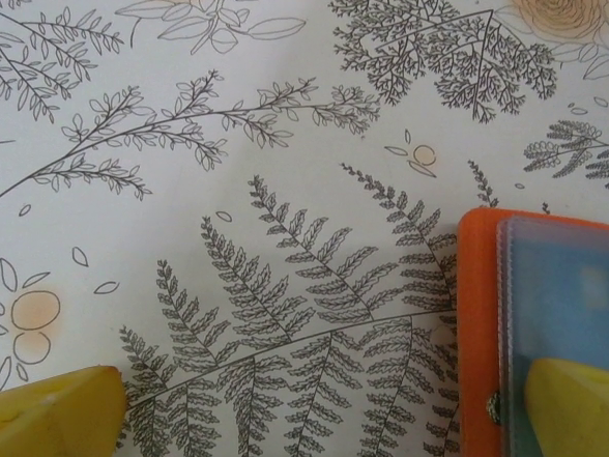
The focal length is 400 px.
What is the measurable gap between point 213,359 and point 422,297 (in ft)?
0.209

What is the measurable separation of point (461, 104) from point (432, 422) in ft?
0.341

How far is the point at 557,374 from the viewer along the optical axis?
8.0 cm

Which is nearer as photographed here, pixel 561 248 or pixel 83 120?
pixel 561 248

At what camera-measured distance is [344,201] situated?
12.8cm

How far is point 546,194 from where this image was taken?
0.435 ft

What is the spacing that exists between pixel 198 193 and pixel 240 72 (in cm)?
4.5

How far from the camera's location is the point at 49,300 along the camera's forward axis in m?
0.115

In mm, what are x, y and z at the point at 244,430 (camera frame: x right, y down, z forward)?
(-16, 55, 109)

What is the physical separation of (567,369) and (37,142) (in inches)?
6.07

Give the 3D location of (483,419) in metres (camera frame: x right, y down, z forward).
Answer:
(0.044, 0.046, 0.095)

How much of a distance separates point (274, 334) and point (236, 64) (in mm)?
90

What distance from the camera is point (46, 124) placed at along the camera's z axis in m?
0.128

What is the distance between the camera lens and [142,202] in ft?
0.405

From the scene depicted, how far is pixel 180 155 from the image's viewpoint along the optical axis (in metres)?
0.128

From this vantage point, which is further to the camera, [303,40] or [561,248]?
[303,40]

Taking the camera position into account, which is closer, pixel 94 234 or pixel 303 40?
pixel 94 234

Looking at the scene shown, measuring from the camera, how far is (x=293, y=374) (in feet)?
0.373

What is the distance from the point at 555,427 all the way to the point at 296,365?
64mm

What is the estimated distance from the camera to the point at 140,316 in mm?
115

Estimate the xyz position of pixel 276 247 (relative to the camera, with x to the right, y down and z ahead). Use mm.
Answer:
(-9, 6, 123)
